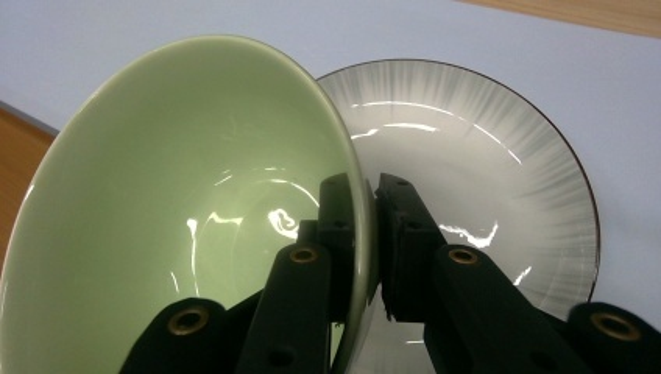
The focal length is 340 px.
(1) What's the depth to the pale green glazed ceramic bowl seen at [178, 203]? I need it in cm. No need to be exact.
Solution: 17 centimeters
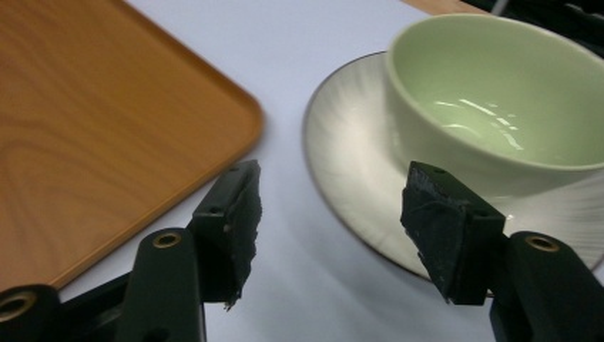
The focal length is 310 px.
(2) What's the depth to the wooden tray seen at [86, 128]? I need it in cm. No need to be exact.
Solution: 22 centimeters
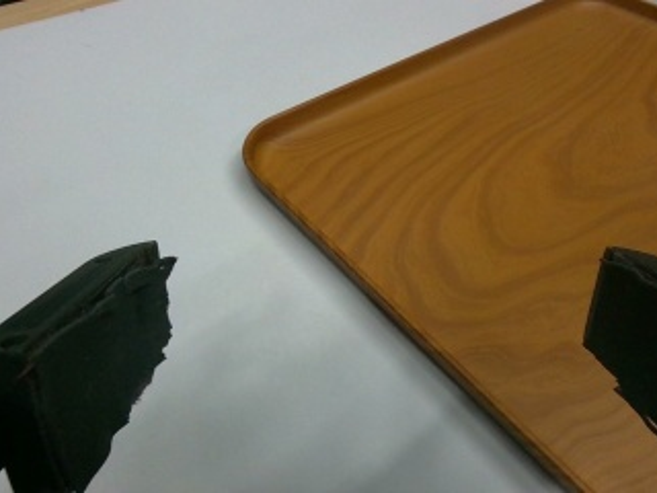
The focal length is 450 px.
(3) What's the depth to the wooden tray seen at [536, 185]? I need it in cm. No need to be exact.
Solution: 24 centimeters
